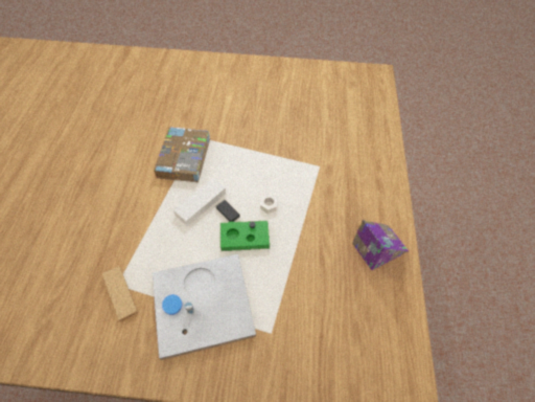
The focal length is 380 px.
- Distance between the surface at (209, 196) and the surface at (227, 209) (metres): 0.05
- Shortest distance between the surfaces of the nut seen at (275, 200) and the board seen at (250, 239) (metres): 0.02
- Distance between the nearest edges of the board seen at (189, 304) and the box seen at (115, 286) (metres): 0.03
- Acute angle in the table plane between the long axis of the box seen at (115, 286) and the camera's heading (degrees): 31
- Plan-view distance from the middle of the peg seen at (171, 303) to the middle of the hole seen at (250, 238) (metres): 0.18
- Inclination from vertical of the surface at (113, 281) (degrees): 90
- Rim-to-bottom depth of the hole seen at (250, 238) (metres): 0.01
